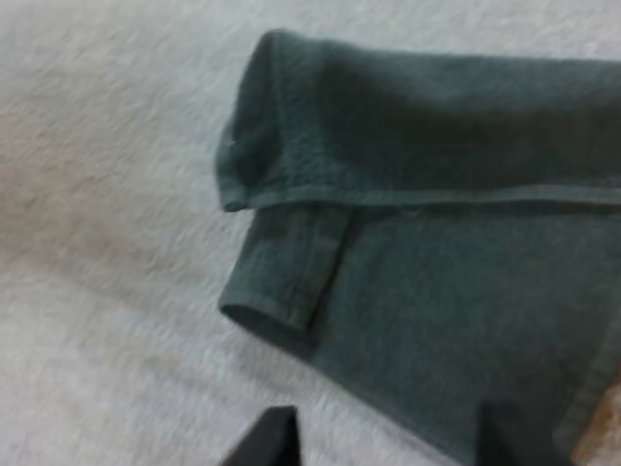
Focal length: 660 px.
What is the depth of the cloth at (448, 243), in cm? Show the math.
Actual size: about 21.4 cm
Edges: (431, 444), (465, 58)
Size in pixels = sqrt((465 - 431)^2 + (444 - 58)^2) = 387 px
Distance from the camera = focal length * actual size / size in pixels = 660 * 21.4 / 387 = 36.5 cm
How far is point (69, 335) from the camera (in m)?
0.459
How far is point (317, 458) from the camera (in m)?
0.370
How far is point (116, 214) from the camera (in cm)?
46.6
